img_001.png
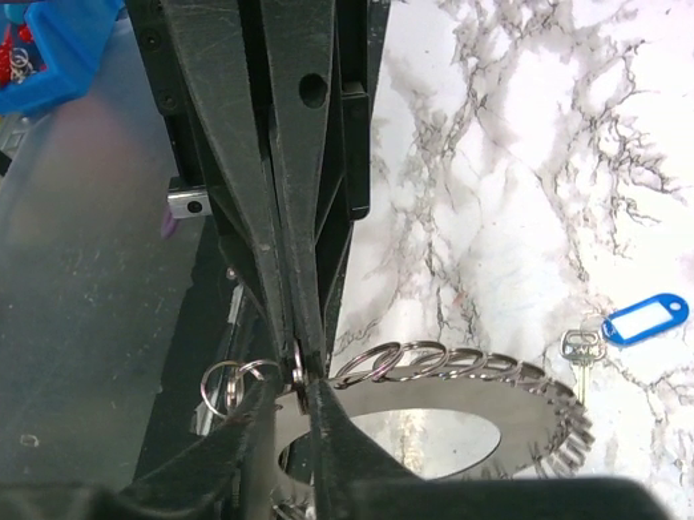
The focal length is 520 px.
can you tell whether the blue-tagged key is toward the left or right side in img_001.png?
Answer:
right
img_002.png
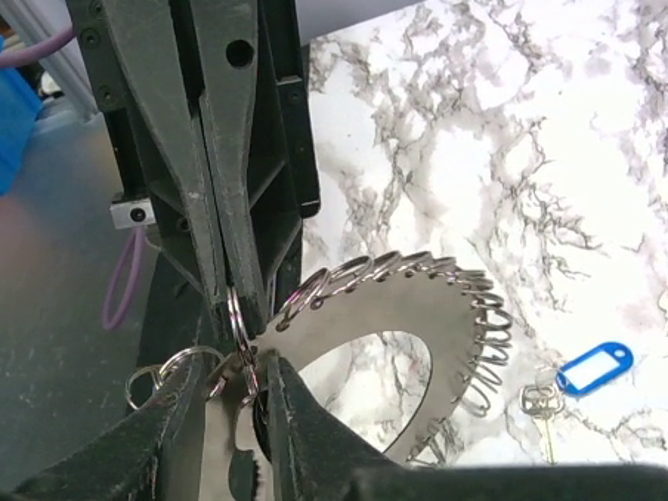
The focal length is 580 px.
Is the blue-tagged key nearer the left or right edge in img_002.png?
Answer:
right
